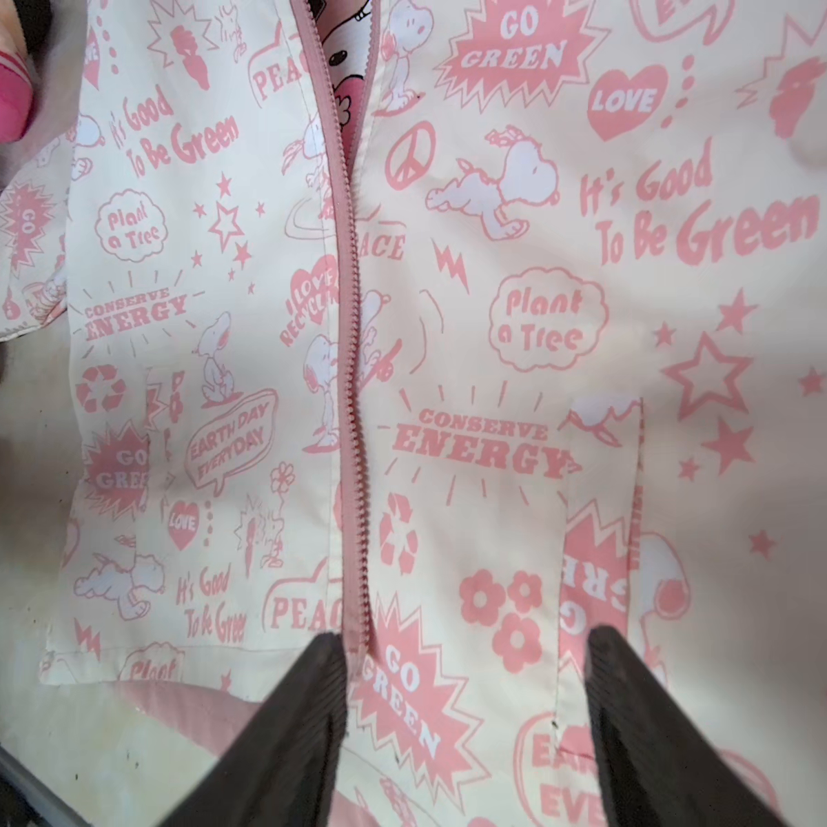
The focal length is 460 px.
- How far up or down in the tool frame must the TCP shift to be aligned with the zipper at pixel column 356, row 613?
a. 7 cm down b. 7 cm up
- a. 7 cm down
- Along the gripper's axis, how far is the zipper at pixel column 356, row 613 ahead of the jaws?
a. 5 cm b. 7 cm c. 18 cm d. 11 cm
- b. 7 cm
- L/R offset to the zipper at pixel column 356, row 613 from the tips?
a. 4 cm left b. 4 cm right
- a. 4 cm left
